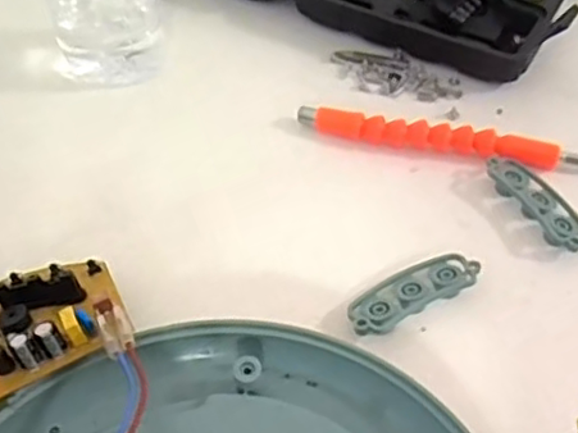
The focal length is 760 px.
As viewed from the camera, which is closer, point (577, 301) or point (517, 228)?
point (577, 301)

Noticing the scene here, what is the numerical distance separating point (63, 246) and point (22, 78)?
0.148 meters

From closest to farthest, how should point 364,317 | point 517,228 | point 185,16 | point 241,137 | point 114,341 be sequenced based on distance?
point 114,341 → point 364,317 → point 517,228 → point 241,137 → point 185,16

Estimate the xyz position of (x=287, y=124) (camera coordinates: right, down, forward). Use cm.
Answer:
(0.0, -5.4, 45.2)

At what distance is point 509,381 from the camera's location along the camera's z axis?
0.341 metres

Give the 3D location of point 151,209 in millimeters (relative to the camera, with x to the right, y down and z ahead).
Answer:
(-74, -4, 418)

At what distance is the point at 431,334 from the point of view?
36.3 cm

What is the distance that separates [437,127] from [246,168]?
0.111m

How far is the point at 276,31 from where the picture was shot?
505mm

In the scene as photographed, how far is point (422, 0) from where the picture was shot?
50.8 cm

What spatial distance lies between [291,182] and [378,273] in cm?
7.5

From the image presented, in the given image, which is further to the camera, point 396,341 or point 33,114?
point 33,114

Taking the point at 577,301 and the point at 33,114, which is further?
the point at 33,114

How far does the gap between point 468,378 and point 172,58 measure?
0.282 meters

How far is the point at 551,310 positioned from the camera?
36.2 centimetres

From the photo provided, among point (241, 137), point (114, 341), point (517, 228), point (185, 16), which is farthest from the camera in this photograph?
point (185, 16)

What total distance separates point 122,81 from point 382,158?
17.8cm

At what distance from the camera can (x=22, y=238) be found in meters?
0.404

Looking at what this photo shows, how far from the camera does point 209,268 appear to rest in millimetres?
390

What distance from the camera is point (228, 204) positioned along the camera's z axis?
41.8 centimetres

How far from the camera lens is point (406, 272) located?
38.0 centimetres

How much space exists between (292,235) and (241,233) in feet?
0.089

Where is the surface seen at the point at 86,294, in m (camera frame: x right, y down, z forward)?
(-0.094, 0.036, 0.358)
